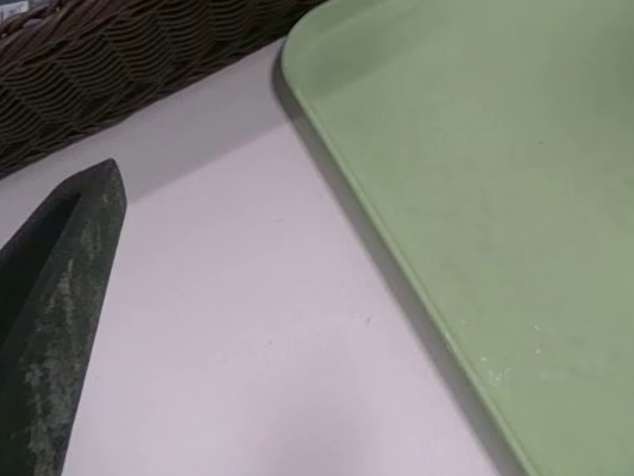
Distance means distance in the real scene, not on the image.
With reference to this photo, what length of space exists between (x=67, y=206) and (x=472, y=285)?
215 millimetres

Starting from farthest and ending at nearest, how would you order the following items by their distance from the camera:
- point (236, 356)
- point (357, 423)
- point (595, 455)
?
point (236, 356) → point (357, 423) → point (595, 455)

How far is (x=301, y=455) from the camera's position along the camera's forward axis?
28.6cm

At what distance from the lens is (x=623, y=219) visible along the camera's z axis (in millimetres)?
300

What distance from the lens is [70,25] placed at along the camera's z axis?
27.6 cm

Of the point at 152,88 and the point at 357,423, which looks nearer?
the point at 357,423

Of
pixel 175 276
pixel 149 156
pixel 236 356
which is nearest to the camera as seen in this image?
pixel 236 356

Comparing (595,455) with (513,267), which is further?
(513,267)

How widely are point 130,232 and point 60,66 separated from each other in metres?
0.078

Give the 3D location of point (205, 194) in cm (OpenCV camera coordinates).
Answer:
(-5.0, -2.0, 34.7)

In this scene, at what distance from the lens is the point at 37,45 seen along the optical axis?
27.6cm

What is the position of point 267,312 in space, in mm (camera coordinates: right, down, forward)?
(-20, 30, 315)

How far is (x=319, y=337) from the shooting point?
0.306m

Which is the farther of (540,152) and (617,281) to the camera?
(540,152)

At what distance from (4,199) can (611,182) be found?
27.5cm

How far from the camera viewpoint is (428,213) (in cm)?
31.8

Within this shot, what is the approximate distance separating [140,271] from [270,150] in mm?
79

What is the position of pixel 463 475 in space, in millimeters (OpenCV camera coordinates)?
(52, 84, 272)

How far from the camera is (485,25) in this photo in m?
0.357

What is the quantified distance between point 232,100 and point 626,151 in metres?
0.180

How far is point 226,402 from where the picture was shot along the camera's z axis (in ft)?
0.987

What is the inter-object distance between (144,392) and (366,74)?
0.566ft

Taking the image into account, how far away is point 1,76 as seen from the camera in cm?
29.0
